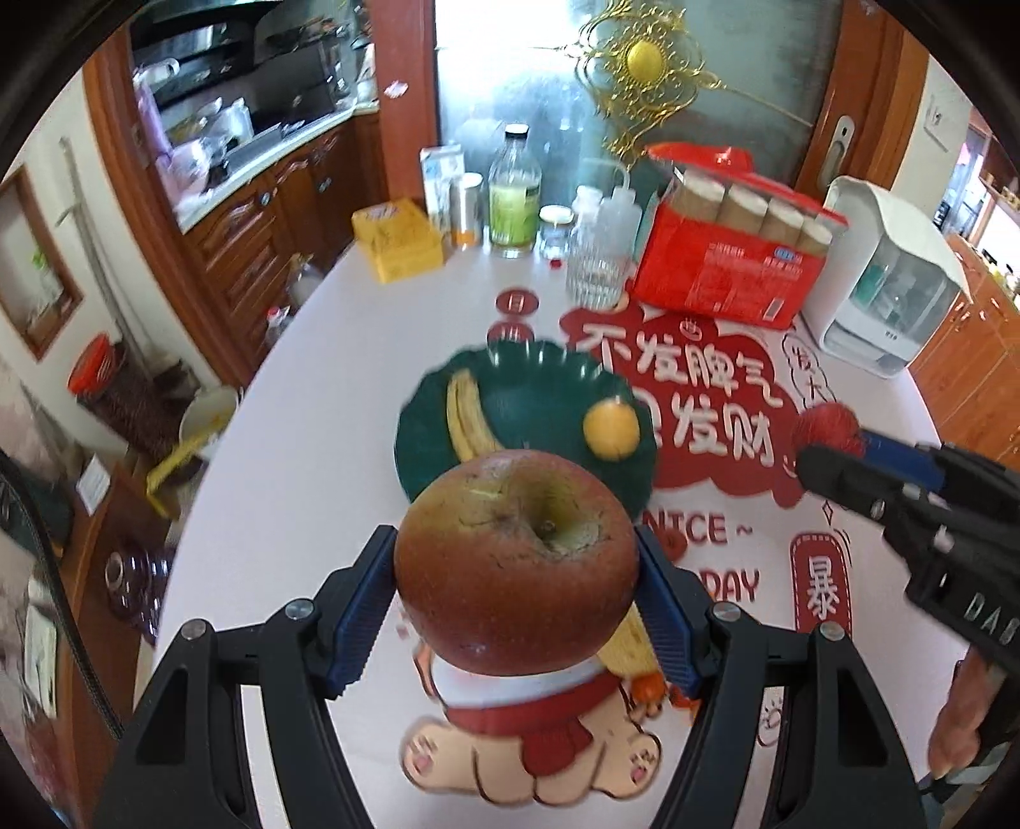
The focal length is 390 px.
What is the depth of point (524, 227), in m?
0.513
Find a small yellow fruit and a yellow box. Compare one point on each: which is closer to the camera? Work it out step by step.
Small yellow fruit: pixel (611, 421), depth ≈ 33.6 cm
Yellow box: pixel (398, 237), depth ≈ 50.0 cm
Depths: 33.6 < 50.0
Closer to the camera: small yellow fruit
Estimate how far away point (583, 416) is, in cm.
38.8
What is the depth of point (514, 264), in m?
0.544
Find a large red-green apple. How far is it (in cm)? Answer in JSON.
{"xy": [515, 557], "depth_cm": 8.4}
